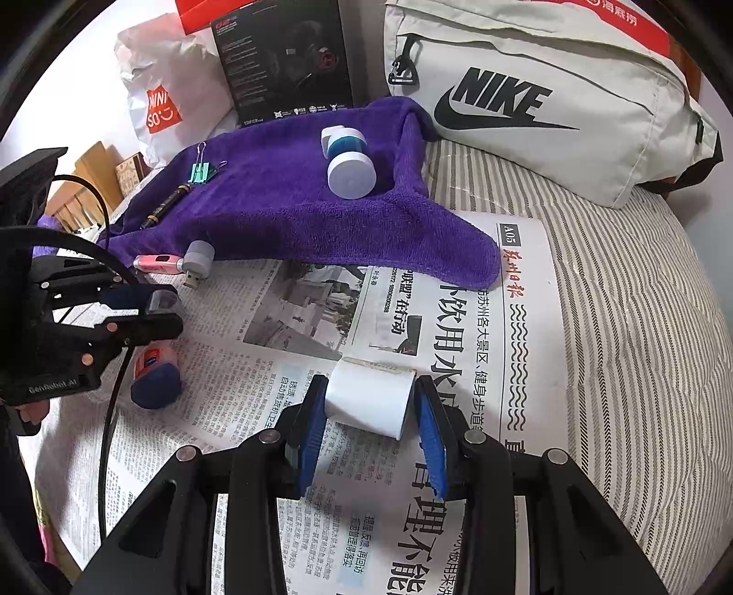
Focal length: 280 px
Looking through the camera, the spot at column 540, row 434 is about 10.3 cm away.
The image puts the spot at column 216, row 415 at a depth of 12.4 cm.
Along the camera's viewing axis, the spot at column 515, row 395 is 11.5 cm out.
The image puts the spot at column 379, row 483 at a depth of 10.0 cm.
Along the camera's viewing axis, the spot at column 289, row 321 is 15.5 cm out.
Measured in 3D, the distance from the spot at column 515, row 395 to the spot at column 540, row 434 is 2.3 cm.
From the viewpoint of this photo, the spot at column 590, row 321 is 13.2 cm away.
The camera sees the spot at column 358, row 147 at a depth of 19.5 cm.
